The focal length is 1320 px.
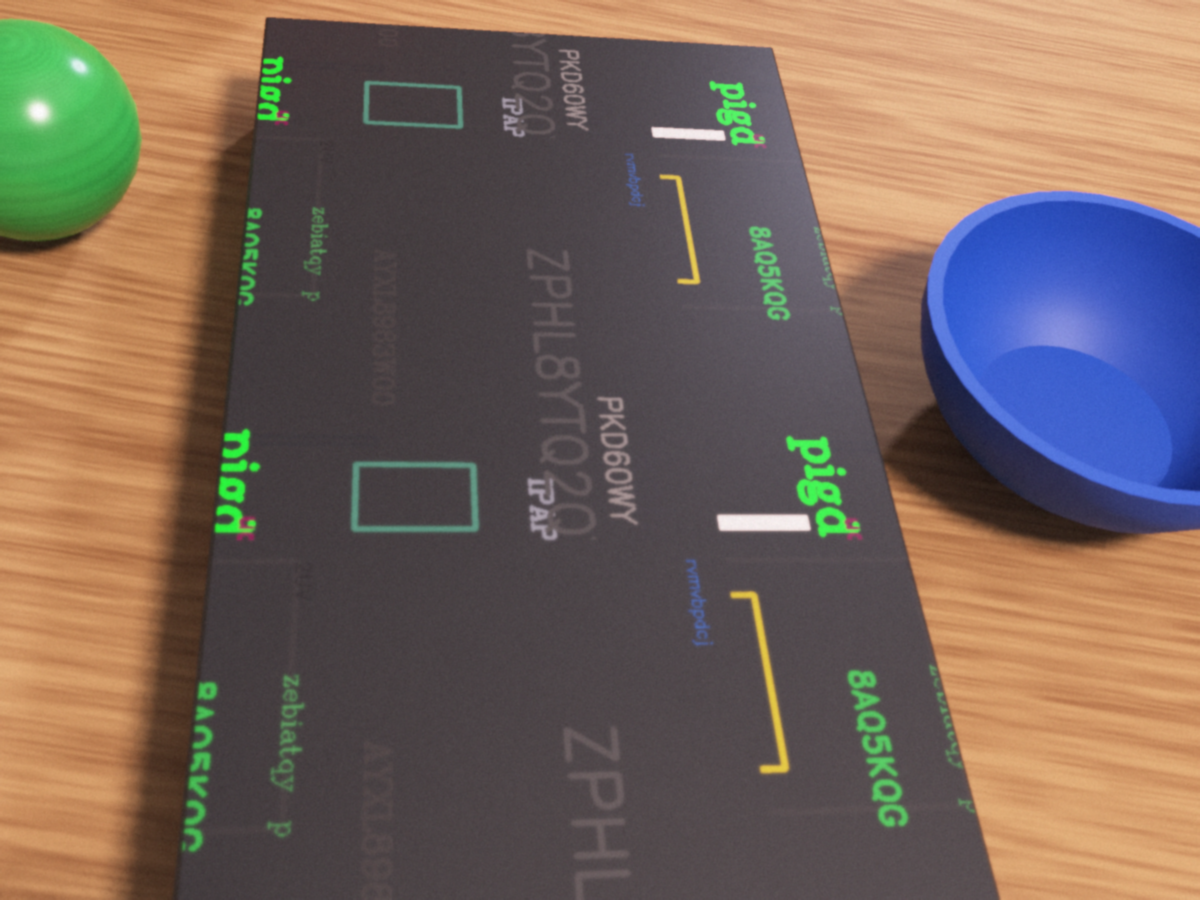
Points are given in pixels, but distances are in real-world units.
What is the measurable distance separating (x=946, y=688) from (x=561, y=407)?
0.086 meters

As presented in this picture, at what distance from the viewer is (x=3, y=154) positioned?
245 millimetres

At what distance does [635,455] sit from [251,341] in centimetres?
7.0

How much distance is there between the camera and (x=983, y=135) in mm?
340

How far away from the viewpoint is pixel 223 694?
0.191m

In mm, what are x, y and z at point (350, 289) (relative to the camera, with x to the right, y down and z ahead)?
(-46, -29, 242)

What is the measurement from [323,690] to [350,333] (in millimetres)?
70

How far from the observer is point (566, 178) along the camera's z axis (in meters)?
0.268

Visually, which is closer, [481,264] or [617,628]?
[617,628]

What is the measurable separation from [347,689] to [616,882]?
4.8 cm

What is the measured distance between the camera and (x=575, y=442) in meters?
0.228

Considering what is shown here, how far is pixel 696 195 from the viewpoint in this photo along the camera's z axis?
27.1cm

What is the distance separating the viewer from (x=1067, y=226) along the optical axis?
11.17 inches

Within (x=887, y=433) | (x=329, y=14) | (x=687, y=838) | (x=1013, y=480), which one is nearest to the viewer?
(x=687, y=838)

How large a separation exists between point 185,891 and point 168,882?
0.030 metres

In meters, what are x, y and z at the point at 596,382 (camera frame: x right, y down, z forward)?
(-0.001, -0.012, 0.236)

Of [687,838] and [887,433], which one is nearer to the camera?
[687,838]

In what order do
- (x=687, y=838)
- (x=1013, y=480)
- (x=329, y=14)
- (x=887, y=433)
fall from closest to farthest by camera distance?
(x=687, y=838) → (x=1013, y=480) → (x=887, y=433) → (x=329, y=14)

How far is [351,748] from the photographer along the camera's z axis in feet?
0.619

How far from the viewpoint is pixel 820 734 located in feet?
0.656

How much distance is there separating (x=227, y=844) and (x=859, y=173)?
8.69 inches

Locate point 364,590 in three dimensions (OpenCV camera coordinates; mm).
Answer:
(-36, 22, 205)
